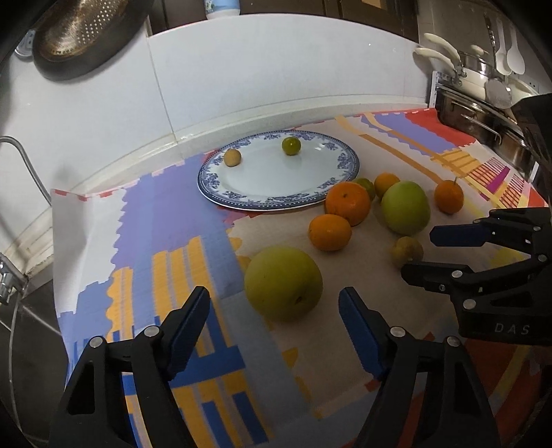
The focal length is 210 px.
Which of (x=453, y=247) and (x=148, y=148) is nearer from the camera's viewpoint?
(x=453, y=247)

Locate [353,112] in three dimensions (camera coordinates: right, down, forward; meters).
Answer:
(0.177, -0.270, 0.390)

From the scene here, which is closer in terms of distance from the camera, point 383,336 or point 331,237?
point 383,336

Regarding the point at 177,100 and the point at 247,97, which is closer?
the point at 177,100

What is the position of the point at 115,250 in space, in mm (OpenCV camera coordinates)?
(-198, 21, 212)

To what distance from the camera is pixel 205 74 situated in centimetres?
25.6

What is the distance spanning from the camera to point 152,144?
29.6cm

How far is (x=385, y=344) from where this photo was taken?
6.4 cm

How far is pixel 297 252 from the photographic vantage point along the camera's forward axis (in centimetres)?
13.1

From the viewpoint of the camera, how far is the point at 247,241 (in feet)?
0.646

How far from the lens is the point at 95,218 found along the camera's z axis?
0.260m

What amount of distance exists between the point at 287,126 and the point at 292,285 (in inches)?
13.35

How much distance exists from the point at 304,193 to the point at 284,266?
0.120 metres

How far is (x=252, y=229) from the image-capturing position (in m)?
0.207

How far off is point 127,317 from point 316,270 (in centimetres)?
17.1

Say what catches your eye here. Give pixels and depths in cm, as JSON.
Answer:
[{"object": "colourful patterned mat", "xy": [166, 241], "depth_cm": 21.0}, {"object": "blue-rimmed white plate", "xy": [342, 162], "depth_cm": 25.8}, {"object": "small green fruit", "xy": [291, 145], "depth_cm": 28.7}, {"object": "small tan fruit", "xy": [232, 158], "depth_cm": 28.6}, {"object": "small brownish fruit", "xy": [407, 251], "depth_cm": 14.0}, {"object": "large yellow-green fruit", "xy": [283, 288], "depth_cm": 11.5}]

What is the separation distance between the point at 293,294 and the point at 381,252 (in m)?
0.101

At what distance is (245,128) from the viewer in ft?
1.108
